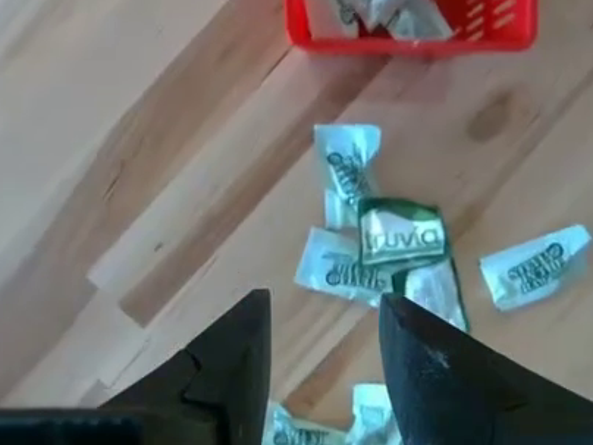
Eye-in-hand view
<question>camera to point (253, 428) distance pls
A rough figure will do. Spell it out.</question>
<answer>eight centimetres</answer>
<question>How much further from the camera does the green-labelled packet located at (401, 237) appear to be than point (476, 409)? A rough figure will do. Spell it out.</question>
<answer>twenty centimetres</answer>
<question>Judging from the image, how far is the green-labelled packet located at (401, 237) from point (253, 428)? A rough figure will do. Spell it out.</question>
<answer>twenty centimetres</answer>
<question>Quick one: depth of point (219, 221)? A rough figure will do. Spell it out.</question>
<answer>twenty-seven centimetres</answer>
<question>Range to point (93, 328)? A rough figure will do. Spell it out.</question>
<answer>twenty-seven centimetres</answer>
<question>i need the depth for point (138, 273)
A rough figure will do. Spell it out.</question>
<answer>twenty-seven centimetres</answer>
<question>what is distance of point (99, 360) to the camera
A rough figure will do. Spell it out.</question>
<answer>twenty-seven centimetres</answer>
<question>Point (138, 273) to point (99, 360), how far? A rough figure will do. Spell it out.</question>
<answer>six centimetres</answer>
